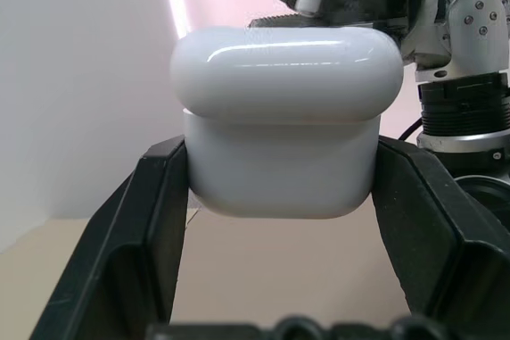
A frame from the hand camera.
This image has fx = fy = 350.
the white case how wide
0.047m

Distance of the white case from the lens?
0.081m

